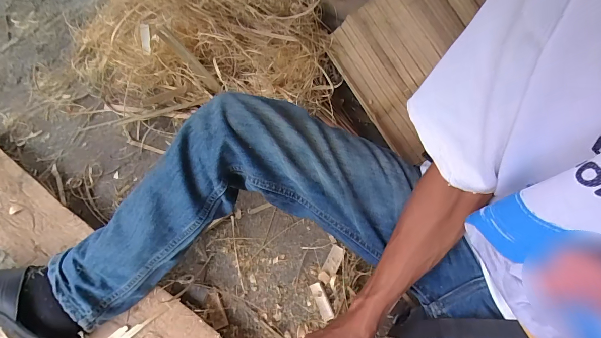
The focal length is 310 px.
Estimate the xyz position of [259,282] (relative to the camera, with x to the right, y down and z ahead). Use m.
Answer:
(-0.082, 0.224, 0.616)

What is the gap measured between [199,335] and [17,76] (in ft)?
2.801

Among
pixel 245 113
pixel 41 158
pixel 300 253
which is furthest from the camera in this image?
pixel 41 158

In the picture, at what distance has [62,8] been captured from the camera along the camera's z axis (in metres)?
1.020

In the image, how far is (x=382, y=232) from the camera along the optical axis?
0.447 metres

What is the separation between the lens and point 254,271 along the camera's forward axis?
625 millimetres

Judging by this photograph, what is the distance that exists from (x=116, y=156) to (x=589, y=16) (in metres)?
0.826

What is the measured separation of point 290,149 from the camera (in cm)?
43.1

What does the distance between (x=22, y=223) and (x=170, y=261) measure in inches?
13.07

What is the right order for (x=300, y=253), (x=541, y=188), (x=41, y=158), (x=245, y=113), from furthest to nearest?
1. (x=41, y=158)
2. (x=300, y=253)
3. (x=245, y=113)
4. (x=541, y=188)

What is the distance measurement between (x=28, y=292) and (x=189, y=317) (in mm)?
248

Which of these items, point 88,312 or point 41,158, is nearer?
point 88,312

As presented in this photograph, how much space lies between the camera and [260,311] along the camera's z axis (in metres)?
0.592

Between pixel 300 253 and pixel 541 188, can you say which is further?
pixel 300 253

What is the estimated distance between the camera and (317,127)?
44.6 centimetres

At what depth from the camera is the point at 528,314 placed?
11.92 inches

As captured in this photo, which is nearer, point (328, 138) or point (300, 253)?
point (328, 138)

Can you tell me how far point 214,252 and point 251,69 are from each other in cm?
44.8

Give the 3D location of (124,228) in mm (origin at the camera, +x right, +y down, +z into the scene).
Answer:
(-274, 93, 480)

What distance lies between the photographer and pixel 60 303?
0.488m

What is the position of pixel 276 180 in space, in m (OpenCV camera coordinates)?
(-0.035, 0.016, 0.437)

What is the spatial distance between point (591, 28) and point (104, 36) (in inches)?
37.71

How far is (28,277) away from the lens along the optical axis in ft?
1.610
